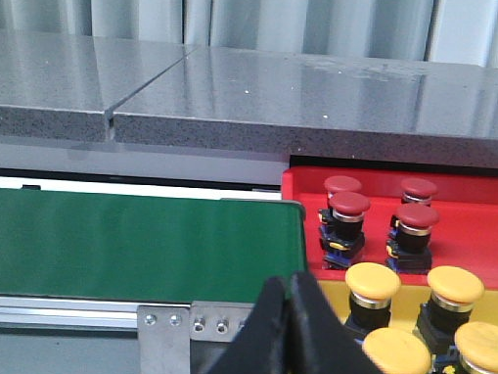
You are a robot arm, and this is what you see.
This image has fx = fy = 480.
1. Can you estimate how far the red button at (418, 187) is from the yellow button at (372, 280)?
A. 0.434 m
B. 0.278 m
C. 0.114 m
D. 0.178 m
D
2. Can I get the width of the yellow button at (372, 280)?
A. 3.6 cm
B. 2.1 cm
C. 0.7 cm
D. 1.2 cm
A
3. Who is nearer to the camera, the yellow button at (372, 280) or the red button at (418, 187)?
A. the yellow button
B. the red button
A
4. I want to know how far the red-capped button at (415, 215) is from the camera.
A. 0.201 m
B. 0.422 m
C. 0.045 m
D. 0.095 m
B
